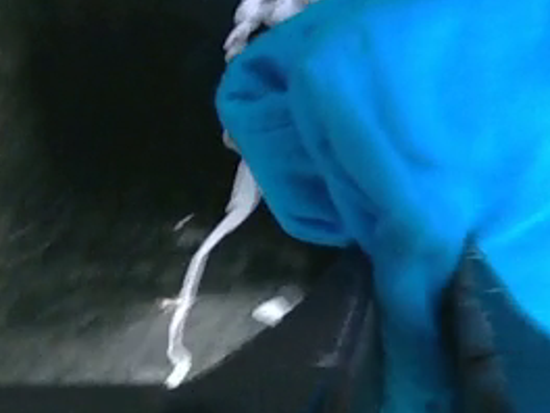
- what is distance of point x=117, y=284 to the camera
A: 23.0 cm
B: 8.6 cm
C: 5.2 cm
D: 14.0 cm
- D
- If I'm looking through this camera, how far away is point x=53, y=199?
A: 3.0 cm
B: 6.2 cm
C: 13.1 cm
- C
- how far apart point x=523, y=122 and point x=94, y=186
A: 4.3 cm
B: 7.3 cm
- B
- What's the range from the camera to point x=523, y=122?
A: 14.1 cm
B: 42.3 cm
C: 8.1 cm
D: 24.4 cm
- A
- need distance point x=53, y=199 to point x=117, y=284
A: 5.8 cm
B: 10.3 cm
C: 3.3 cm
D: 1.9 cm
- D
- Depth to point x=46, y=105, please.
A: 25.1 cm
B: 51.0 cm
C: 12.4 cm
- C
- How far from the camera would you say point x=94, y=186 is?
A: 27.7 cm
B: 13.2 cm
- B
- At what distance from the camera does point x=151, y=263 appear?
A: 14.0 cm
B: 9.0 cm
- A
